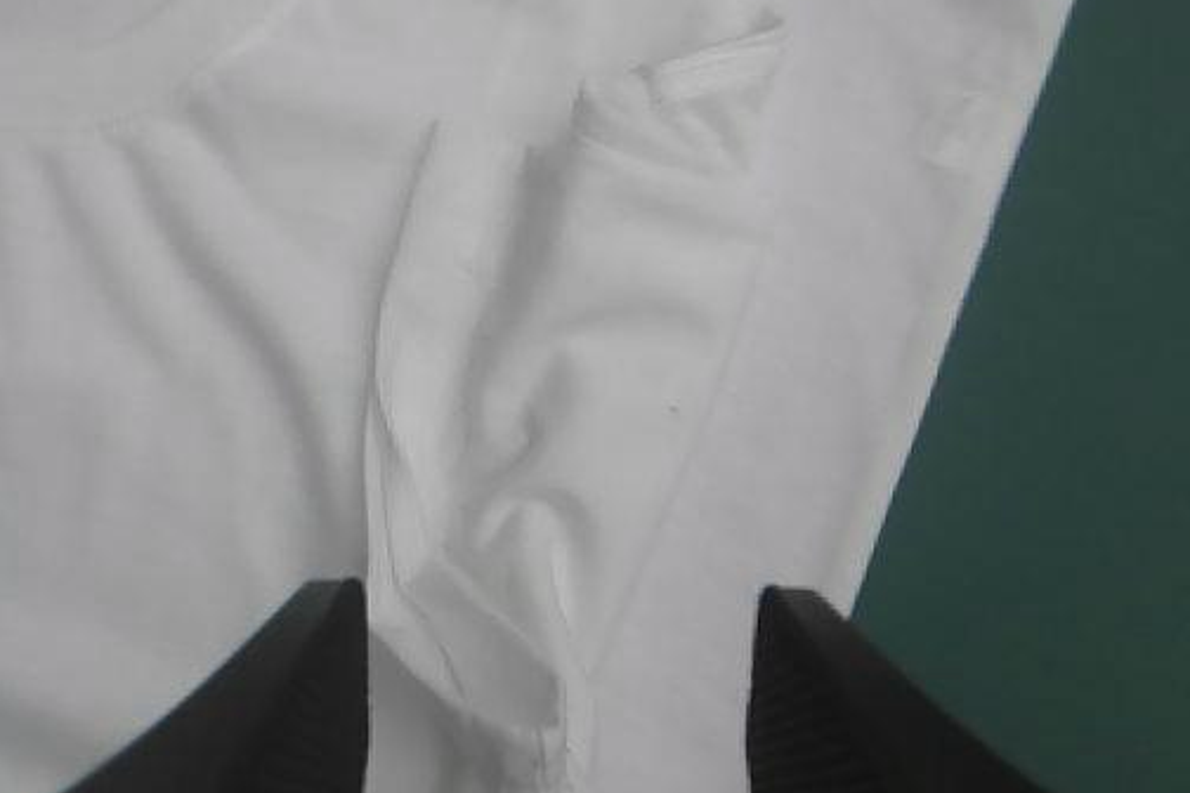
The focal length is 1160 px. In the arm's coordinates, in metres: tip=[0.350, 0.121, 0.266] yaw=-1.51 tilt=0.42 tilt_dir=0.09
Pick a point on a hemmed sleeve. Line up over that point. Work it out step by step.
Hemmed sleeve: pixel (565, 291)
Going straight down, the gripper lands at: (557, 524)
Error right in the image: about 0.001 m
Error up in the image: about 0.060 m
Image right, in the arm's axes = (cos(yaw), sin(yaw)) = (cos(-1.51), sin(-1.51)) = (0.061, -0.998)
Image up, in the arm's axes = (-sin(yaw), cos(yaw)) = (0.998, 0.061)
Move = error right * image right + error up * image up = 0.001 * (0.061, -0.998) + 0.060 * (0.998, 0.061) = (0.060, 0.003) m
Target = tip + move = (0.350, 0.121) + (0.060, 0.003) = (0.410, 0.124) m
Length of the move = sqrt(0.060^2 + 0.003^2) = 0.060 m
Lined up before moving (within 0.02 m)? 0.060 >= 0.02, so no
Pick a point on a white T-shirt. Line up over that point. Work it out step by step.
White T-shirt: pixel (289, 215)
Going straight down, the gripper lands at: (557, 524)
Error right in the image: about -0.067 m
Error up in the image: about 0.075 m
Image right, in the arm's axes = (cos(yaw), sin(yaw)) = (cos(-1.51), sin(-1.51)) = (0.061, -0.998)
Image up, in the arm's axes = (-sin(yaw), cos(yaw)) = (0.998, 0.061)
Move = error right * image right + error up * image up = -0.067 * (0.061, -0.998) + 0.075 * (0.998, 0.061) = (0.071, 0.071) m
Target = tip + move = (0.350, 0.121) + (0.071, 0.071) = (0.421, 0.192) m
Length of the move = sqrt(0.071^2 + 0.071^2) = 0.100 m
Lined up before moving (within 0.02 m)? 0.100 >= 0.02, so no
